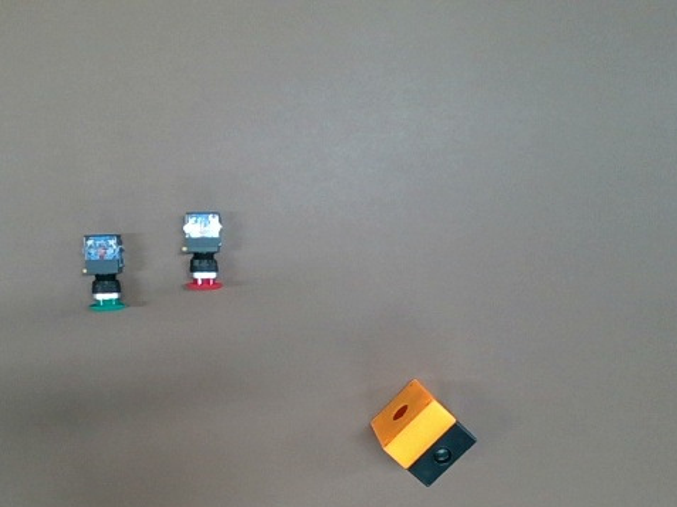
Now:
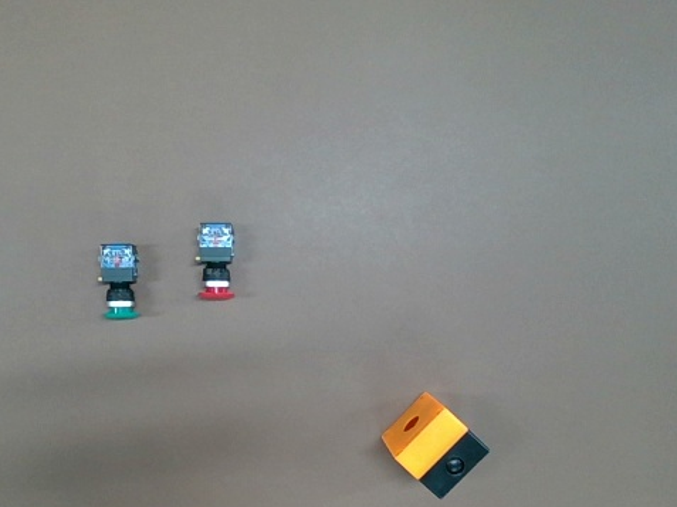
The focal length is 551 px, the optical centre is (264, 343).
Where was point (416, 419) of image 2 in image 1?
[405, 408]
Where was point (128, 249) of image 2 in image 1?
[112, 240]
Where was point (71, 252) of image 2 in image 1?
[54, 242]
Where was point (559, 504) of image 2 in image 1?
[545, 486]
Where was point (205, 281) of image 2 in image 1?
[192, 272]
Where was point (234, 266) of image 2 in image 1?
[222, 255]
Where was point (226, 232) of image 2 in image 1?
[213, 221]
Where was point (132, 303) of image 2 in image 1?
[118, 294]
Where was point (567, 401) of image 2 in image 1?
[555, 386]
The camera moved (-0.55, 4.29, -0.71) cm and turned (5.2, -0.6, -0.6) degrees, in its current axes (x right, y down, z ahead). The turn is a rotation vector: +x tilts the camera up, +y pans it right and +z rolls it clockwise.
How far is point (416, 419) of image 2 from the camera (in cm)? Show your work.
Match in image 1: (405, 408)
Lens distortion: small
With the camera's turn undone = (405, 408) rotated by (-5.2, 0.6, 0.6) degrees = (412, 461)
Disparity in y = 461 − 419 = 42 px
Pixels from centre = 461 − 343 = 118 px
Depth = (focal length × move down − pixels from centre × move ahead) / disparity = (551 × 4.29 − 118 × (-0.71)) / 42 = (2363.79 − (-83.78)) / 42 = 2447.57 / 42 = 58.3 cm
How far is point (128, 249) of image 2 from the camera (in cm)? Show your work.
Match in image 1: (112, 240)
Lens distortion: small
With the camera's turn undone = (112, 240) rotated by (-5.2, 0.6, 0.6) degrees = (121, 290)
Disparity in y = 290 − 249 = 41 px
Pixels from centre = 290 − 343 = -53 px
Depth = (focal length × move down − pixels from centre × move ahead) / disparity = (551 × 4.29 − (-53) × (-0.71)) / 41 = (2363.79 − 37.63) / 41 = 2326.16 / 41 = 56.7 cm
